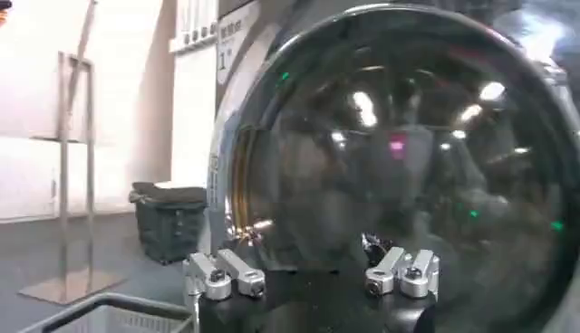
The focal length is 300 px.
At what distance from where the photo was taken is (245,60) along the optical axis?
1.564ft

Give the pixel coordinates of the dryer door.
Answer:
(408,145)

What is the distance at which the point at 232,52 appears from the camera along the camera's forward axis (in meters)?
0.500
